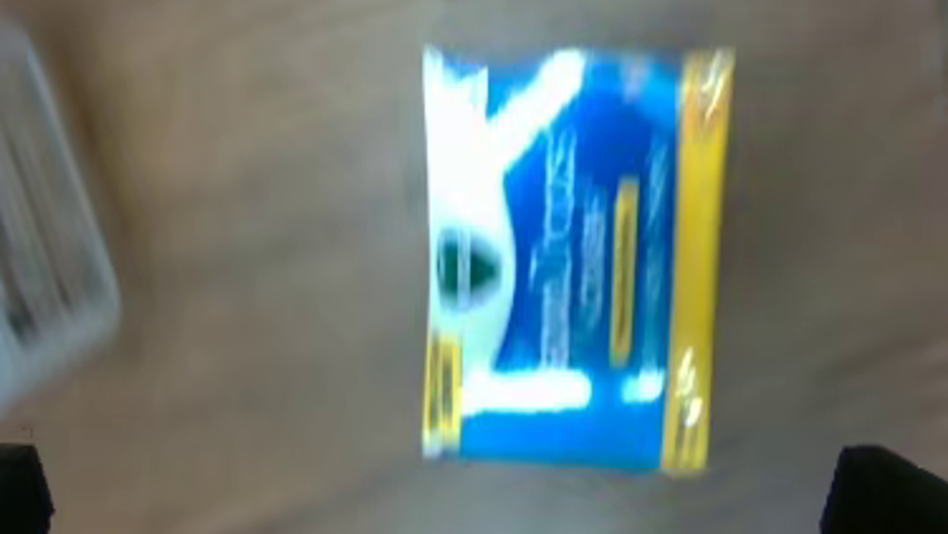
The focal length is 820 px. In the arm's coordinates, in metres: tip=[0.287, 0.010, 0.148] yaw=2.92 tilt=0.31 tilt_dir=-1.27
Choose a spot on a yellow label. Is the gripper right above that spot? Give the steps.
Yellow label: pixel (704, 94)
Going straight down, the gripper lands at: (503, 243)
Error right in the picture ≈ 0.051 m
Error up in the picture ≈ 0.041 m
Picture right, in the arm's axes = (cos(yaw), sin(yaw)) = (cos(2.92), sin(2.92)) = (-0.976, 0.220)
Picture up, in the arm's axes = (-sin(yaw), cos(yaw)) = (-0.220, -0.976)
Move = error right × picture right + error up × picture up = 0.051 × (-0.976, 0.220) + 0.041 × (-0.220, -0.976) = (-0.059, -0.029) m
New position = tip + move = (0.287, 0.010) + (-0.059, -0.029) = (0.228, -0.019) m
Length of the move = √((-0.059)² + (-0.029)²) = 0.066 m
Lined up (within 0.02 m)? 0.066 ≥ 0.02, so no
